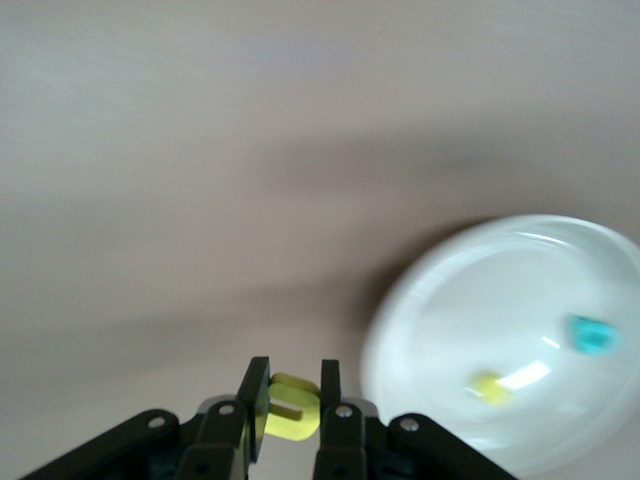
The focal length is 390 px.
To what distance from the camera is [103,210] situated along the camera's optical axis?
0.735ft

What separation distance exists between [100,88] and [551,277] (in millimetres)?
297

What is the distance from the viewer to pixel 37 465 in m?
0.275

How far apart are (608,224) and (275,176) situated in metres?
0.221

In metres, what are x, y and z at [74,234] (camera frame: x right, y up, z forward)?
(-0.146, 0.004, 0.227)

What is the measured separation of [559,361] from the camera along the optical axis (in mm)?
282

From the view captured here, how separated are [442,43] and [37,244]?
26.0 cm

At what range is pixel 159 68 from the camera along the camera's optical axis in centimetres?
20.3

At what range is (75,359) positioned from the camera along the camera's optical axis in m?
0.252

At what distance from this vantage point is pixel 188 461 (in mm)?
90

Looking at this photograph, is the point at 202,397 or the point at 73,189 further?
the point at 202,397

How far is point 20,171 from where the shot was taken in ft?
0.701

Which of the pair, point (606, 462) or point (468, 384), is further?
point (606, 462)

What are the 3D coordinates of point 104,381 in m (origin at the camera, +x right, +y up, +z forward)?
(-0.147, -0.094, 0.259)

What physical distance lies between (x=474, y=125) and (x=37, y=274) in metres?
0.277

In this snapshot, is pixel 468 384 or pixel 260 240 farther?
pixel 468 384

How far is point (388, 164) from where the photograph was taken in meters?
0.229
